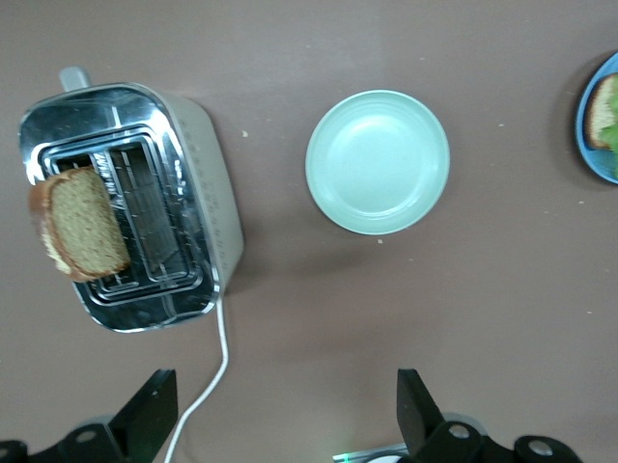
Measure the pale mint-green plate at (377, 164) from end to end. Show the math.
Physical span ≈ 20.0 cm
Edges: (325, 214), (429, 110)
Span in pixels = √((429 - 325)² + (214 - 110)²) = 147 px
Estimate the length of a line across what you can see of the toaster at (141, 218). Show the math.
Physical span ≈ 24.4 cm
Edges: (99, 86), (175, 323)
Span in pixels = √((175 - 99)² + (323 - 86)²) = 249 px
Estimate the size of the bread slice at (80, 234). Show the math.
Physical span ≈ 10.1 cm
Edges: (59, 174), (95, 278)
Span in pixels = √((95 - 59)² + (278 - 174)²) = 110 px
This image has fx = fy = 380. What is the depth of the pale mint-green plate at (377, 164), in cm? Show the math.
Distance from the camera = focal length · physical span / span in pixels = 380 · 20.0 / 147 = 51.7 cm
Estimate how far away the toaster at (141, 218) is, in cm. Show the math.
Distance from the camera = focal length · physical span / span in pixels = 380 · 24.4 / 249 = 37.2 cm
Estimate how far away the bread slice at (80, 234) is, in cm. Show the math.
Distance from the camera = focal length · physical span / span in pixels = 380 · 10.1 / 110 = 34.9 cm
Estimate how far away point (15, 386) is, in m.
0.624
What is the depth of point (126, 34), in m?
0.491
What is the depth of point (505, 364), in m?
0.637
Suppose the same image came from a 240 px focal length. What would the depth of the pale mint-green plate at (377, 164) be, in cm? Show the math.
Distance from the camera = focal length · physical span / span in pixels = 240 · 20.0 / 147 = 32.7 cm
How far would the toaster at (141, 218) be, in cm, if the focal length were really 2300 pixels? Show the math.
Distance from the camera = focal length · physical span / span in pixels = 2300 · 24.4 / 249 = 225.4 cm
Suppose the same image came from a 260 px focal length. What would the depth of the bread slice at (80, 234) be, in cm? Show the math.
Distance from the camera = focal length · physical span / span in pixels = 260 · 10.1 / 110 = 23.9 cm
